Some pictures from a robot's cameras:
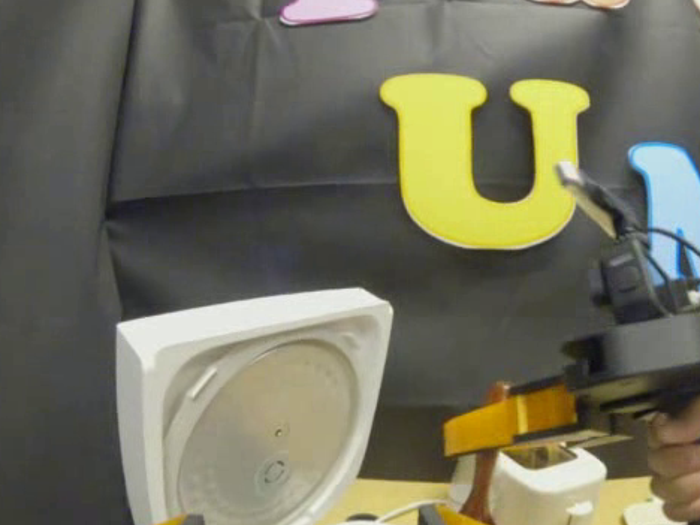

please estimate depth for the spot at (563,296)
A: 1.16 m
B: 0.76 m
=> B
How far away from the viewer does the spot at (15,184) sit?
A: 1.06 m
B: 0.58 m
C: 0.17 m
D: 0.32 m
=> B
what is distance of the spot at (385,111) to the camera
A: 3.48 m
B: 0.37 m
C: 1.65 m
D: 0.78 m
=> D
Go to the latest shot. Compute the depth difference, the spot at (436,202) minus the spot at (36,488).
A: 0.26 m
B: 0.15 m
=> A
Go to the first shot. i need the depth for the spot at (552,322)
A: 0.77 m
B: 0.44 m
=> A
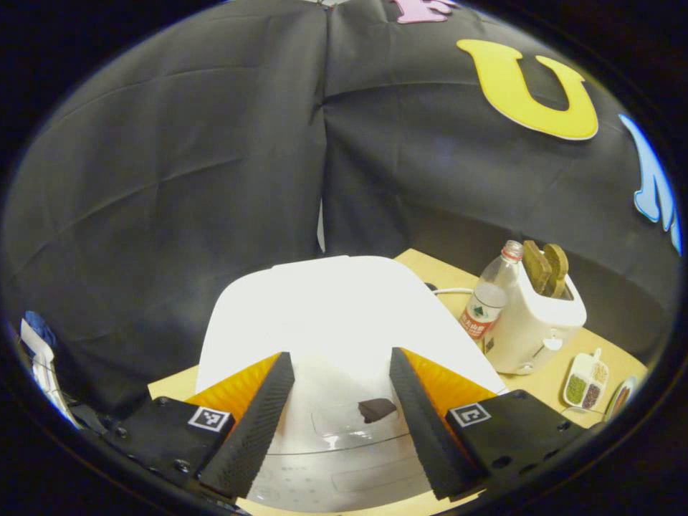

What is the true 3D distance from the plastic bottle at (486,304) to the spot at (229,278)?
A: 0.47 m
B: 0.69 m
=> B
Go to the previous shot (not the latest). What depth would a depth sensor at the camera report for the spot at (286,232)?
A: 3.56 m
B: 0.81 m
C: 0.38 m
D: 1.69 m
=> B
